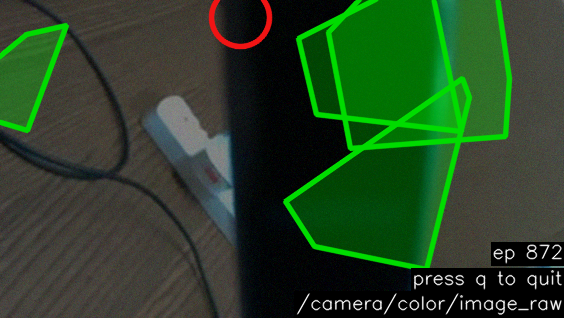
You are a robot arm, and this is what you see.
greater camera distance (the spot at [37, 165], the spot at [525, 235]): the spot at [525, 235]
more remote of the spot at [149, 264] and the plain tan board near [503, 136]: the plain tan board near [503, 136]
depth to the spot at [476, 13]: 885 mm
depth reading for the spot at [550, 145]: 915 mm
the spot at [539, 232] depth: 961 mm
